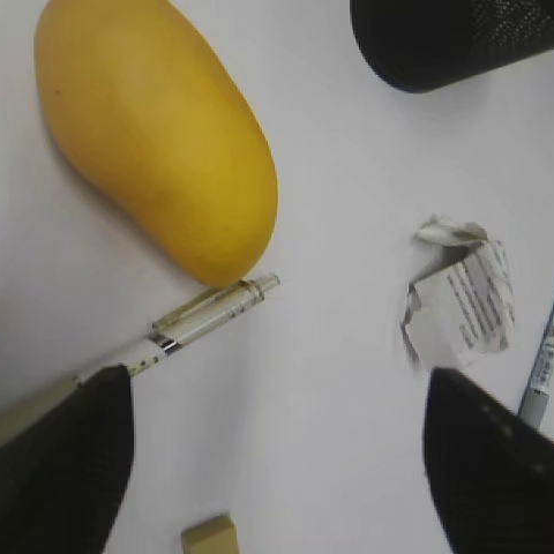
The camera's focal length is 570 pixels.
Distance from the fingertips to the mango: 10.1 centimeters.
